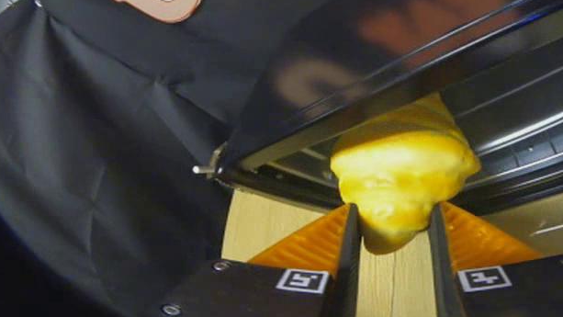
The camera sees the food at pixel [400, 178] at a depth of 13.2 cm.
In this photo, of the spot at pixel [351, 110] and the spot at pixel [493, 151], the more distant one is the spot at pixel [493, 151].
The image puts the spot at pixel [546, 198] at a depth of 17.6 cm.
The segment joining the food at pixel [400, 178] and the spot at pixel [493, 151] has a length of 15.9 cm.
From the lens, the spot at pixel [383, 148] is about 13.7 cm away.
The distance from the spot at pixel [340, 116] to the spot at pixel [546, 198] is 19.9 cm.
The spot at pixel [158, 118] appears at a camera distance of 102.9 cm.
